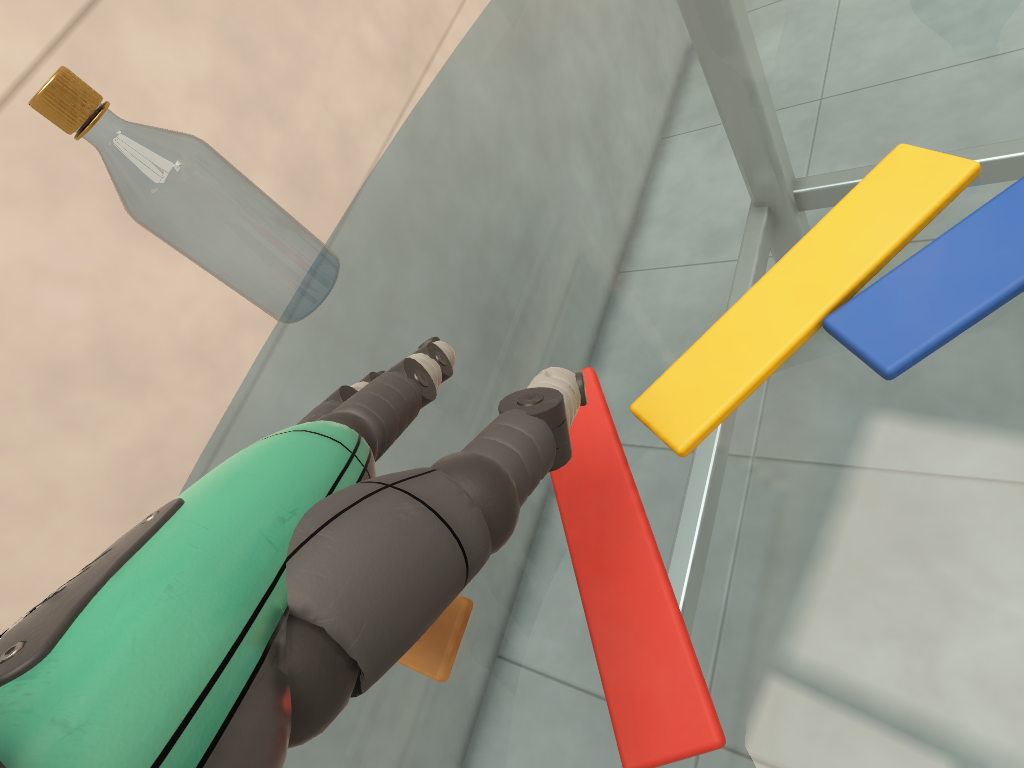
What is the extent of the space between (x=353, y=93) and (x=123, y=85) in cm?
27.0

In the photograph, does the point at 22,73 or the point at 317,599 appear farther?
the point at 22,73

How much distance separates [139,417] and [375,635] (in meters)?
0.586

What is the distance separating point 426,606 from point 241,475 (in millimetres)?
40

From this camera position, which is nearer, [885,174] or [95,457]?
[885,174]

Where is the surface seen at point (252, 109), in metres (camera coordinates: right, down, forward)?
(-0.283, -0.299, 0.652)

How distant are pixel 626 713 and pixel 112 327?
57.8 centimetres

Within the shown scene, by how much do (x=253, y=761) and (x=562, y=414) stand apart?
9.6cm

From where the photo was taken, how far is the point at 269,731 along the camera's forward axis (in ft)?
0.249

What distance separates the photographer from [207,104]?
61.5 centimetres

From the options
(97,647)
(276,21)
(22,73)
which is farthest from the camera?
(276,21)

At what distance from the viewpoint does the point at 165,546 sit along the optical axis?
88 mm

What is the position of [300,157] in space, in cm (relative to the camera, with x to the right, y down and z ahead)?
(-24.7, -26.4, 69.8)

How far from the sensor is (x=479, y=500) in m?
0.117

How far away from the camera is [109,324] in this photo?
1.809ft

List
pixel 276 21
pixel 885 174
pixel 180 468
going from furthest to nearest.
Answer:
pixel 276 21
pixel 180 468
pixel 885 174

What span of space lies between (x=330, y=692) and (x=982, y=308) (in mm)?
185

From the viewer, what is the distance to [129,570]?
0.275ft

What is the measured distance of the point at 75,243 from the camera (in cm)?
52.9

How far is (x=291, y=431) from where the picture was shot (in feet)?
0.412

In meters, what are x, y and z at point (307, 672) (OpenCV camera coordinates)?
(-0.029, 0.041, 0.085)

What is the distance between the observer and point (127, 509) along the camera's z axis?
22.30 inches

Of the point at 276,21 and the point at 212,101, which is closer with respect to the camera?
the point at 212,101
